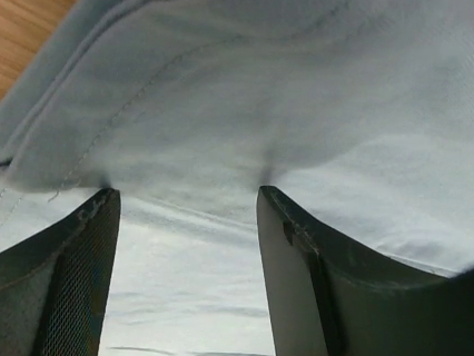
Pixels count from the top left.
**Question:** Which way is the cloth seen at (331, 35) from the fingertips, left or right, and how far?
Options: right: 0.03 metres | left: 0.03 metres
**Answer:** right: 0.03 metres

